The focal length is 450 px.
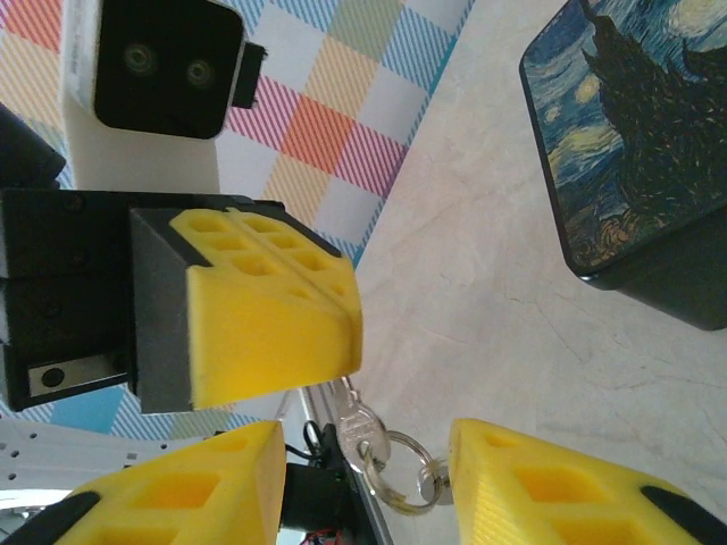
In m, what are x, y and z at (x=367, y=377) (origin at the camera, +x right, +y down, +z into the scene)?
(0.011, 0.121, 0.523)

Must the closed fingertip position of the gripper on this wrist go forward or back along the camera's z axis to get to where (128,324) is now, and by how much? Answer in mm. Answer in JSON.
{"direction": "forward", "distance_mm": 48}

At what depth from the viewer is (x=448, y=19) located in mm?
657

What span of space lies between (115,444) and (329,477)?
0.208 metres

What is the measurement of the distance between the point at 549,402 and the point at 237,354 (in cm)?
24.2

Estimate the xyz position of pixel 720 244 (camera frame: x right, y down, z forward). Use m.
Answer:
(0.126, -0.010, 0.154)

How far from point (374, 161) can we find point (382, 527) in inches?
19.63

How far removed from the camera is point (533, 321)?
1.033 ft

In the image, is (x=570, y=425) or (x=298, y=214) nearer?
(x=570, y=425)

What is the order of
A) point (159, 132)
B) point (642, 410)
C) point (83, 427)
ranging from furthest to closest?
point (83, 427) → point (642, 410) → point (159, 132)

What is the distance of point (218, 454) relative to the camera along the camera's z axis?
0.247 feet

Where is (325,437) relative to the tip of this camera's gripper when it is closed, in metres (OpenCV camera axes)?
(-0.042, 0.167, 0.457)

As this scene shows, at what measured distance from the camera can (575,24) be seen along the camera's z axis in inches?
9.45

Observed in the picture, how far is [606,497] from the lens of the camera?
0.061 meters

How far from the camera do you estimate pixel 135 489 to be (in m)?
0.065

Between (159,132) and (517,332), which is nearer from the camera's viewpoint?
(159,132)

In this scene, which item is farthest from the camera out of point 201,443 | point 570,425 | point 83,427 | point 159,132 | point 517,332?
point 83,427

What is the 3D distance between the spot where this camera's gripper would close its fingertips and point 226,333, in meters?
0.038

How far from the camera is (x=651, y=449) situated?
0.217 meters

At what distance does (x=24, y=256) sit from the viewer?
118 mm

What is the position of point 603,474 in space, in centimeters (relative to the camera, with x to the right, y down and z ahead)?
(3.7, 3.0, 6.7)

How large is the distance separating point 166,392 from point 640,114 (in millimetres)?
203

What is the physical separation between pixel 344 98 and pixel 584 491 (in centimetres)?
65.7

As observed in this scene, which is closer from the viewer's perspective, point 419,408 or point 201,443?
point 201,443

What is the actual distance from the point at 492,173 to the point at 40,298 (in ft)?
1.262

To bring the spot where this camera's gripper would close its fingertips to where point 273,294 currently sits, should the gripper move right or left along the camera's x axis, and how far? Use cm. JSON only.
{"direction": "left", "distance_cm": 2.0}

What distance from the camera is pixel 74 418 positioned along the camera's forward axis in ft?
2.127
